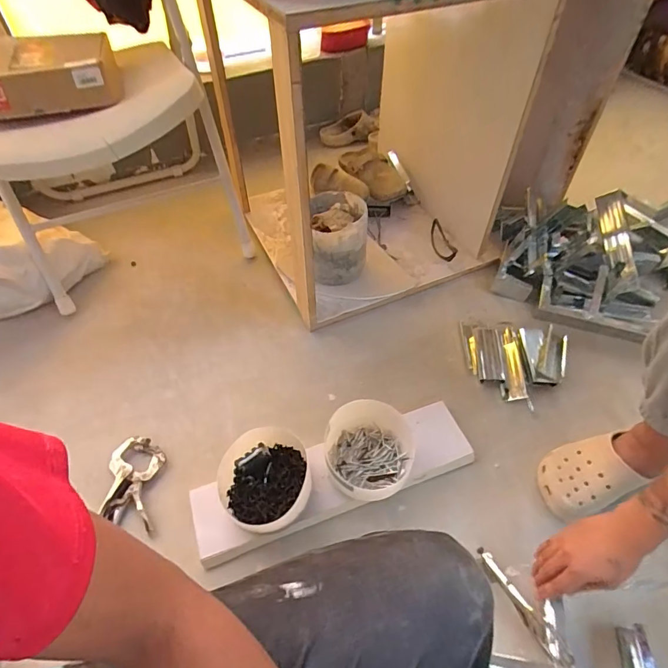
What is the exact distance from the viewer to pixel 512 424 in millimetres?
819

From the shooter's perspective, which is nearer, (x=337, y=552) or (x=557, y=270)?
(x=337, y=552)

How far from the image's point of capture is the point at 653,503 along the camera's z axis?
0.509 m

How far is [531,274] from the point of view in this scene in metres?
0.952

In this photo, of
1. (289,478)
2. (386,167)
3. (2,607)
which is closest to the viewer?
(2,607)

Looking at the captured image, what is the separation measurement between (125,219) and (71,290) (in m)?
0.248

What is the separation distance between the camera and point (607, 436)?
745 mm

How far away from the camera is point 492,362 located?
2.940ft

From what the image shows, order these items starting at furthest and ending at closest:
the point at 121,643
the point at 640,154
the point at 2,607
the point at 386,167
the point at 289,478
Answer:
the point at 640,154, the point at 386,167, the point at 289,478, the point at 121,643, the point at 2,607

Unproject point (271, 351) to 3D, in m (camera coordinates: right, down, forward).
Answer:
(-0.135, 0.039, 0.937)

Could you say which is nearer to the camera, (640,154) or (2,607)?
(2,607)

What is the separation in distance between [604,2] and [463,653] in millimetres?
906

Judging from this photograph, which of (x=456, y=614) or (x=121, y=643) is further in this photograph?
(x=456, y=614)

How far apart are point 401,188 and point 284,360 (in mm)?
592

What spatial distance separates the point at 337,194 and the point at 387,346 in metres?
0.369

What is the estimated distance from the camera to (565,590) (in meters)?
0.567

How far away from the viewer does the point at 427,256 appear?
108.3cm

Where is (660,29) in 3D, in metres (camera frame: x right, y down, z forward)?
(1.079, -1.005, 1.419)

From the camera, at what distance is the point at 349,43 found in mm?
1374

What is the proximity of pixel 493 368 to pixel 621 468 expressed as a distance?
0.921 feet

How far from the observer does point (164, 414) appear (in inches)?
33.23

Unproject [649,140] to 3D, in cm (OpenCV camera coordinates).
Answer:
(102.4, -62.9, 139.4)

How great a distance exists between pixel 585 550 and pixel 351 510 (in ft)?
1.123
